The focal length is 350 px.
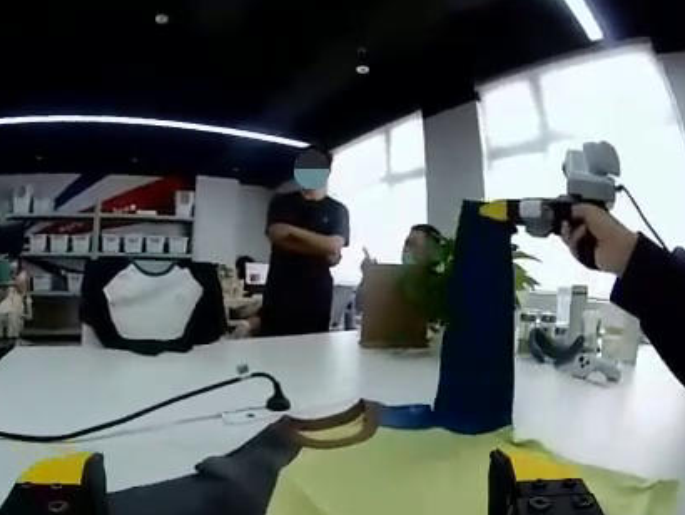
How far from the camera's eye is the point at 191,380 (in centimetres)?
58.7

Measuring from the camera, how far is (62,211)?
12.486ft

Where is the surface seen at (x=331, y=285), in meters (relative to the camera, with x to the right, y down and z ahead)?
(-0.059, 0.151, 1.932)

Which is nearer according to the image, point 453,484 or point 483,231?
point 453,484

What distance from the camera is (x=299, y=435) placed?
1.233 feet

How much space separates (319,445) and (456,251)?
0.301m

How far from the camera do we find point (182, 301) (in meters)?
1.011

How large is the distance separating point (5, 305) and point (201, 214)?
10.104 feet

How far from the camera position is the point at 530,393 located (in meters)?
0.568

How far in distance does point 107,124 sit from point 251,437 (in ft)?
14.952

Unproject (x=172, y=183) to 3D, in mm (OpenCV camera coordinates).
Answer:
(-2520, -1190, 4815)

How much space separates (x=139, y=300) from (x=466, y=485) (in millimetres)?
993

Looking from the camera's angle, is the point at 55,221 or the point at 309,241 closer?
the point at 309,241

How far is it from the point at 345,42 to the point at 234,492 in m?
2.911

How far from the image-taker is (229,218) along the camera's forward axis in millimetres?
5131

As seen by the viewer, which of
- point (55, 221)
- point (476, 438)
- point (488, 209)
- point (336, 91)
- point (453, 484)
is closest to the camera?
point (453, 484)

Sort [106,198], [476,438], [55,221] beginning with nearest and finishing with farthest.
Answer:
1. [476,438]
2. [55,221]
3. [106,198]

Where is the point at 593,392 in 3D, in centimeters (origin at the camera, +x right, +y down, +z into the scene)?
(52.9, 24.9, 54.7)

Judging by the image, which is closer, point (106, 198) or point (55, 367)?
point (55, 367)

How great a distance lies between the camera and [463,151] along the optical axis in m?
2.858

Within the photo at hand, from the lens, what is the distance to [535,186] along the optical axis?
235.1cm

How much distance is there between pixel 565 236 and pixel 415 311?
718 millimetres

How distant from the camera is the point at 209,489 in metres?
0.246
